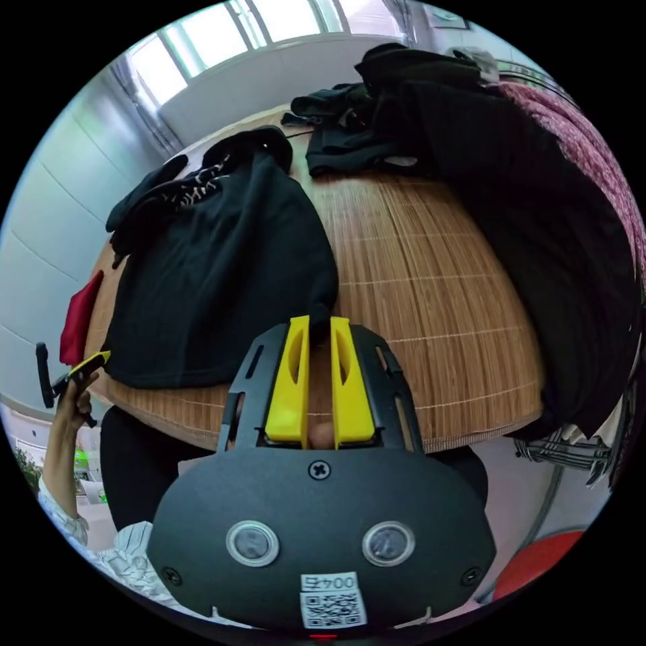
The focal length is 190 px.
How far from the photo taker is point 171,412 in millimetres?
216

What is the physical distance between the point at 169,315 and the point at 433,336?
15.31 inches

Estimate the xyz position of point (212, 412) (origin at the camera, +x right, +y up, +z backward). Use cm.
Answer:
(-13.8, -10.7, -20.4)

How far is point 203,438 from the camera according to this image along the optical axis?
0.637ft

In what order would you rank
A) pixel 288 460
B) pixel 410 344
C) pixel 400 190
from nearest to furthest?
pixel 288 460
pixel 410 344
pixel 400 190

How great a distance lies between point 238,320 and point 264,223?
16.2 centimetres

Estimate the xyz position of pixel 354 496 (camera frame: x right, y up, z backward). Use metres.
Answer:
(0.009, -0.046, -0.039)

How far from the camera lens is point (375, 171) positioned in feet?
0.940

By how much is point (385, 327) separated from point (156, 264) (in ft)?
1.572

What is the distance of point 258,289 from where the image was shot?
23.4 centimetres

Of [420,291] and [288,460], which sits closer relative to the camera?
[288,460]

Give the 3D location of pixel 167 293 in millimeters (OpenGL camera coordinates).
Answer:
(-279, 64, -274)

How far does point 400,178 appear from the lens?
0.900 feet

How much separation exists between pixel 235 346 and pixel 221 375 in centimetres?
4.0

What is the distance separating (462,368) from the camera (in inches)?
6.81

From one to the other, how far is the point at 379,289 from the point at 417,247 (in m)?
0.090

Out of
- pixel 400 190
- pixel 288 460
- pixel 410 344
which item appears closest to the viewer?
pixel 288 460

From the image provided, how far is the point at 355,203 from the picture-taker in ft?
0.889

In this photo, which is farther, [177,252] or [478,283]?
[177,252]

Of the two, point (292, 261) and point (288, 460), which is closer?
point (288, 460)

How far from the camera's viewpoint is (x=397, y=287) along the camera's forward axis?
21.5cm

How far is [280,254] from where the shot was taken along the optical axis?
243 millimetres

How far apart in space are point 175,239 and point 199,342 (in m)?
0.295
